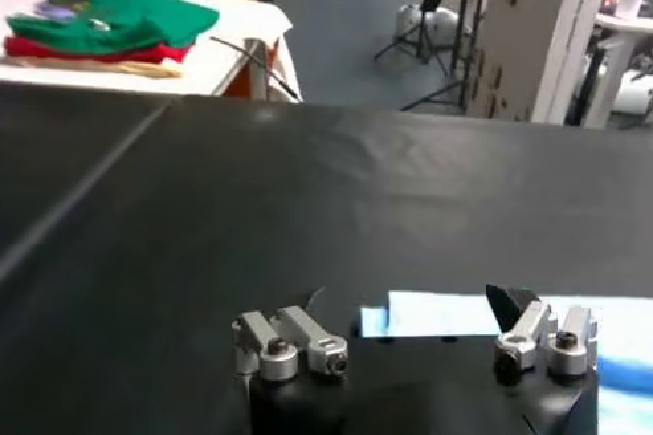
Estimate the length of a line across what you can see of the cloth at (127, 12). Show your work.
Actual size ≈ 29.5 cm
Edge pixels: (10, 24), (202, 6)
Size in pixels = √((202 − 10)² + (24 − 6)²) = 193 px
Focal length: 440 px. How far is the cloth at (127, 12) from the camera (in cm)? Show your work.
Distance = focal length × actual size / size in pixels = 440 × 29.5 / 193 = 67.3 cm
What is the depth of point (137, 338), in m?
0.28
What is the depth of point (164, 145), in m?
0.47
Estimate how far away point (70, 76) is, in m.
0.59
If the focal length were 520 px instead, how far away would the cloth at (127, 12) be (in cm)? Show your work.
Distance = focal length × actual size / size in pixels = 520 × 29.5 / 193 = 79.5 cm
